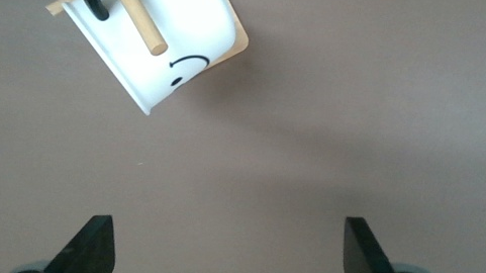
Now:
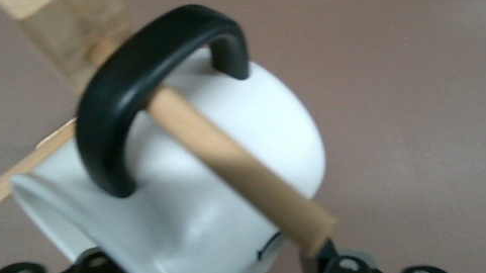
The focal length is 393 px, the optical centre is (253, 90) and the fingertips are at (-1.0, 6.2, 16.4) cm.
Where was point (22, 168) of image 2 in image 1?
out of view
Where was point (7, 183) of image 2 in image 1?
[60, 5]
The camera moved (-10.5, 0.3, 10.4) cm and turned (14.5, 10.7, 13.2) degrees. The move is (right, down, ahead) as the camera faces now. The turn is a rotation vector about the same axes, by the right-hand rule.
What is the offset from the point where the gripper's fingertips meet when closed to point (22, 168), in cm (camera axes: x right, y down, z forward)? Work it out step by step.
Match in image 1: out of view, so can't triangulate
Estimated depth ~ 15.1 cm
Right of the camera = (x - centre x) * depth / focal length = (22 - 253) * 15.1 / 393 = -8.9 cm
Down from the camera = (y - centre y) * depth / focal length = (168 - 90) * 15.1 / 393 = 3.0 cm
Offset = (right, down, depth) - fingertips = (-8.9, 3.0, 15.1) - (-1.0, 6.2, 16.4) = (-7.9, -3.2, -1.3) cm
Between the fingers? no
